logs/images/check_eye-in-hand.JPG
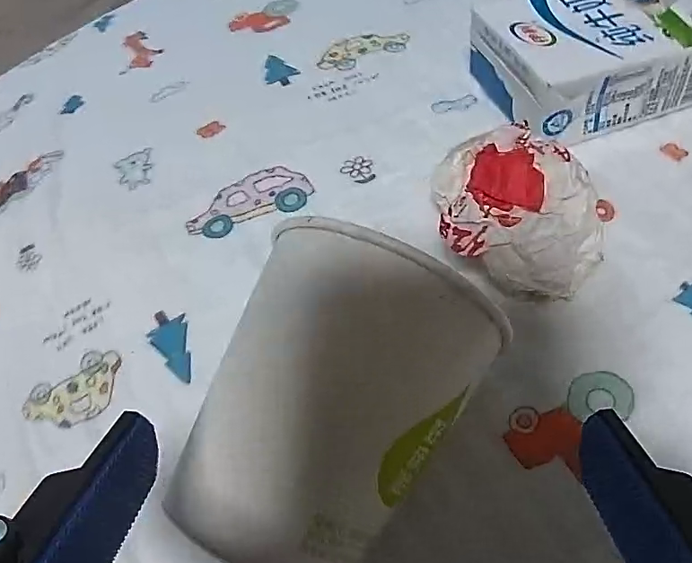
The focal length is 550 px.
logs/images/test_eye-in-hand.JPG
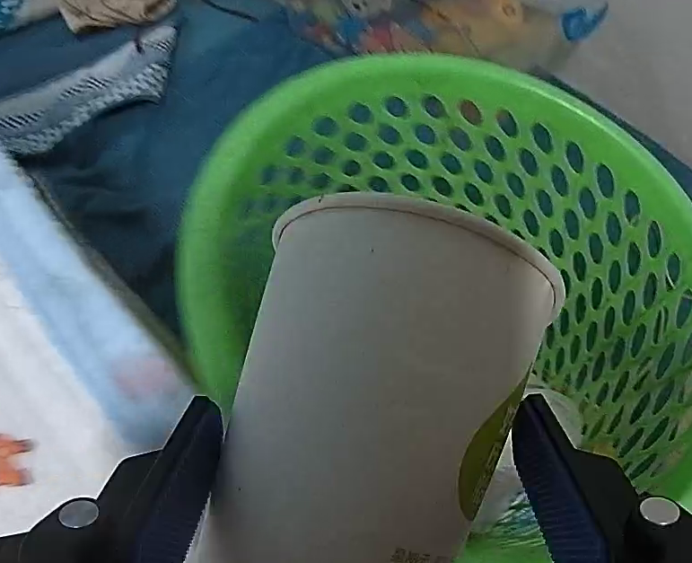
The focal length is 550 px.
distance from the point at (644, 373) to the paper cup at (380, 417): 254mm.
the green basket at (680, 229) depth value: 267mm.
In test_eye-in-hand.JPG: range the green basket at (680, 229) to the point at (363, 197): 244mm.
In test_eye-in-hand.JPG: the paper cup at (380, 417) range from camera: 92mm.
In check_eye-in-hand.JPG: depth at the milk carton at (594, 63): 189mm.
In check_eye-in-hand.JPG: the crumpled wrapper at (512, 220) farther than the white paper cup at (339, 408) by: 38mm.
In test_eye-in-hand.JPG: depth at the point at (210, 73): 721mm.
